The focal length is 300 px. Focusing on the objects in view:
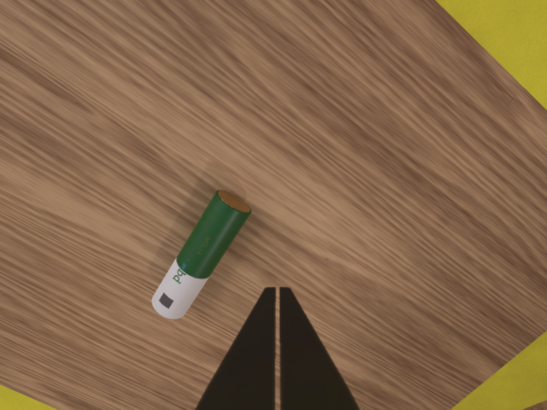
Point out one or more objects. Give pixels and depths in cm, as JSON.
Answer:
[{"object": "battery", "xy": [201, 254], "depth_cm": 13.2}]

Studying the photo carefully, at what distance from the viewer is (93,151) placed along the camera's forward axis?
0.134 meters

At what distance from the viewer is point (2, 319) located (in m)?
0.162

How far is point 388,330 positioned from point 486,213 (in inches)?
3.22

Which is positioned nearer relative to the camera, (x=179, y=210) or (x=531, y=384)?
(x=179, y=210)

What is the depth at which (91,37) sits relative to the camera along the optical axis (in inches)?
4.72

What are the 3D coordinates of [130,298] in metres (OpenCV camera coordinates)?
(-0.076, 0.050, 0.159)

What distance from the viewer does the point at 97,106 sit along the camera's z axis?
128mm

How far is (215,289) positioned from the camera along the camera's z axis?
15.9 centimetres

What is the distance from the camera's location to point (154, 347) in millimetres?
170

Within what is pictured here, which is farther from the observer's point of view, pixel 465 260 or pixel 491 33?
pixel 465 260

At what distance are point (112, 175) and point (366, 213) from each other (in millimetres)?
122

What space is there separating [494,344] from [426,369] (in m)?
0.042

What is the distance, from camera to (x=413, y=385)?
0.603 feet

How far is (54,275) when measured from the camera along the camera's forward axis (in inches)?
6.07

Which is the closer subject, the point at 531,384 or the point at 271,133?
the point at 271,133

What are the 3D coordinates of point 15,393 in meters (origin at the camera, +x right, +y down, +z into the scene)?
(-0.155, 0.113, 0.180)
